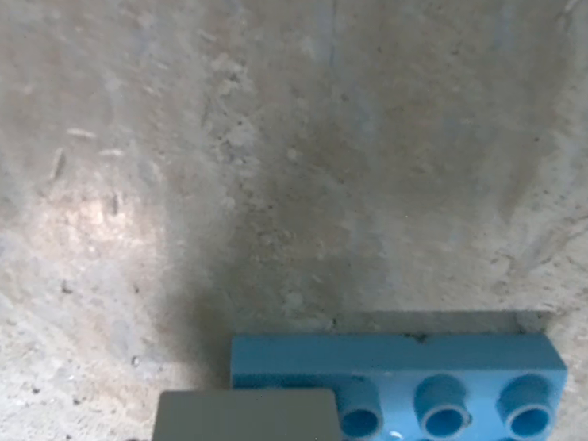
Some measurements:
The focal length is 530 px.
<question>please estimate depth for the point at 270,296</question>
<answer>Close to 106 mm.</answer>
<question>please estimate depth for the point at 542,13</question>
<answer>Close to 83 mm.</answer>
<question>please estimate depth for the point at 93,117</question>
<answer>Close to 85 mm.</answer>
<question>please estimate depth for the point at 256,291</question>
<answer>Close to 105 mm.</answer>
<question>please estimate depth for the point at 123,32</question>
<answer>Close to 79 mm.</answer>
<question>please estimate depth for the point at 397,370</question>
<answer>Close to 106 mm.</answer>
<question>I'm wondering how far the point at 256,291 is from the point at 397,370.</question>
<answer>Just about 30 mm.</answer>
